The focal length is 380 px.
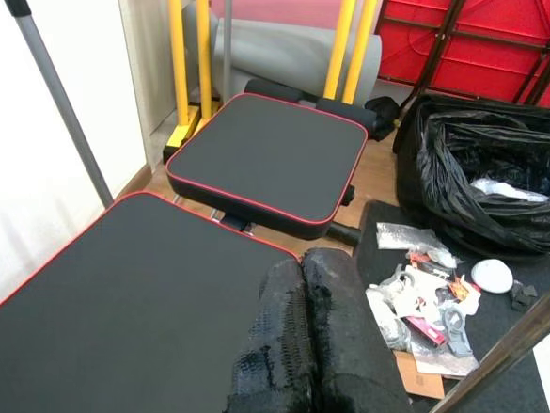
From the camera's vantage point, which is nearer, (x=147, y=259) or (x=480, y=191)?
(x=147, y=259)

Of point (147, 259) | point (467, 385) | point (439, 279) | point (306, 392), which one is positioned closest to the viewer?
point (306, 392)

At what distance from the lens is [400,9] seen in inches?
52.26

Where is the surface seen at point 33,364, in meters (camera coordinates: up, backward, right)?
(-0.153, -0.371, -0.234)

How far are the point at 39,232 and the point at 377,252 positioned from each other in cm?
85.8

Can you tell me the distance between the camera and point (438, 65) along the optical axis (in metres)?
1.409

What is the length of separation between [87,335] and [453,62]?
1477mm

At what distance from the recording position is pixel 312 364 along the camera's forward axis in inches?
2.57

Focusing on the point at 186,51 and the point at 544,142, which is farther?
the point at 186,51

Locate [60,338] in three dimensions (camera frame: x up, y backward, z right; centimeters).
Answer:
(-13.5, -39.1, -22.0)

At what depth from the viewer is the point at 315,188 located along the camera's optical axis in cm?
59.4

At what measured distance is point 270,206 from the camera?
1.841 ft

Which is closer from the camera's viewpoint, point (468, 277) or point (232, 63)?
point (468, 277)

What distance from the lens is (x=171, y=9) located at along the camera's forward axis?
114.4cm

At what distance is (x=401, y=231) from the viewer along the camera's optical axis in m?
1.140

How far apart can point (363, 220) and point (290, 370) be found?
115.1 cm

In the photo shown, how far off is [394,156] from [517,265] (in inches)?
22.37

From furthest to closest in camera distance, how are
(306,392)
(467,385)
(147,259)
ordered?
(147,259) → (467,385) → (306,392)

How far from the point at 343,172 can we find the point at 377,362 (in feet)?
1.887

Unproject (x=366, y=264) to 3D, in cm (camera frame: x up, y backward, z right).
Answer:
(-16.2, -105.3, 25.6)

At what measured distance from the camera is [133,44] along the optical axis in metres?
1.007

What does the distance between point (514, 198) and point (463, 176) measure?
6.31 inches

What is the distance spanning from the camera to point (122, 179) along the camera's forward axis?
3.663 feet
